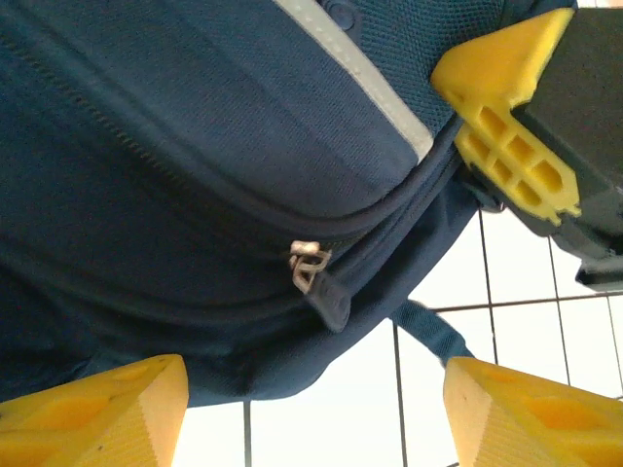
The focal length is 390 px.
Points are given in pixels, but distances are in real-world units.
Q: Work out how far the spot at pixel 580,30 is from the spot at pixel 350,108. A rough figure will do. Don't use digits.
A: Seven centimetres.
Q: Depth estimate for the spot at pixel 558,394, please. A rough figure will do. Don't use digits.
A: Seven centimetres.
Q: The spot at pixel 569,425 or the spot at pixel 290,411, which one's closer?
A: The spot at pixel 569,425.
Q: Let me know the depth of the spot at pixel 350,108. A rough figure will do. Don't use digits.
A: Eleven centimetres.
Q: Which one is closer up, the spot at pixel 580,30 or the spot at pixel 453,328?
A: The spot at pixel 580,30.
Q: Guess how far the spot at pixel 121,94 is from the lens. A rough figure will do. Don't use digits.
A: Nine centimetres.
